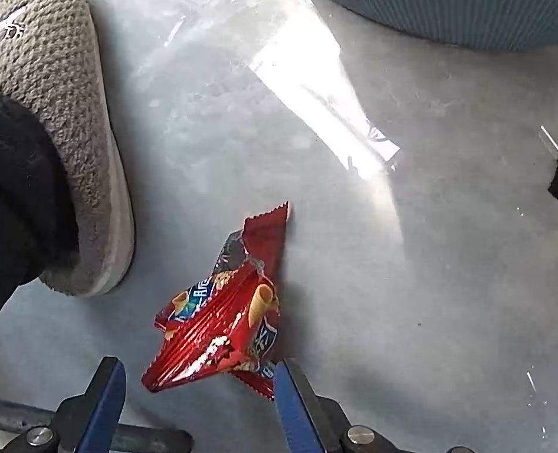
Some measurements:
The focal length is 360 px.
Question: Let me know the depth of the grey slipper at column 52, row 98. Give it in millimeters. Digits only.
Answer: 155

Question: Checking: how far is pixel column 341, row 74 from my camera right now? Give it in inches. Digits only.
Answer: 5.9

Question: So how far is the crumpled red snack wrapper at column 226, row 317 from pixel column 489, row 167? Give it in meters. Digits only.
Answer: 0.120

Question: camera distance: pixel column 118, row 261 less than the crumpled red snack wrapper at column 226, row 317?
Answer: no

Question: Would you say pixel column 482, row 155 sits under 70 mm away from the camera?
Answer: no

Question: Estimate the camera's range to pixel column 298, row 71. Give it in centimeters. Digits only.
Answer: 15.8

